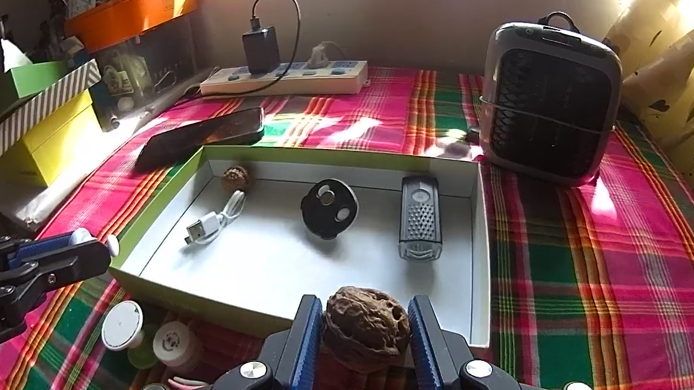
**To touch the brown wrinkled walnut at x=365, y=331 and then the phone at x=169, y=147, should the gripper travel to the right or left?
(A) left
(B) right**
A

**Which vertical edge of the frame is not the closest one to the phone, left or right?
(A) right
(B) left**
A

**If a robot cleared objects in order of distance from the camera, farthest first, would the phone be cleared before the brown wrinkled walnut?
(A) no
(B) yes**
B

